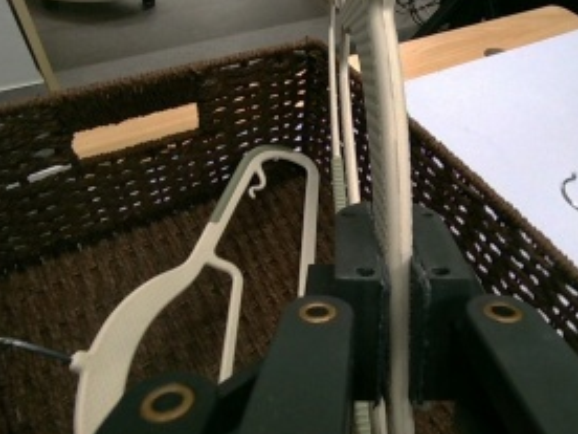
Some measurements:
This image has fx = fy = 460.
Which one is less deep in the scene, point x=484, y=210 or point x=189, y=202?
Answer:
point x=484, y=210
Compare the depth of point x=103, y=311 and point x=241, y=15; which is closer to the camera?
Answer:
point x=103, y=311
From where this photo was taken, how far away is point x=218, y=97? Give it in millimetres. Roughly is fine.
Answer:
about 318 mm
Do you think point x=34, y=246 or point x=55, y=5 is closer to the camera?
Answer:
point x=34, y=246
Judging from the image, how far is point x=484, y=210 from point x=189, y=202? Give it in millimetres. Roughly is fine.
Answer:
about 224 mm
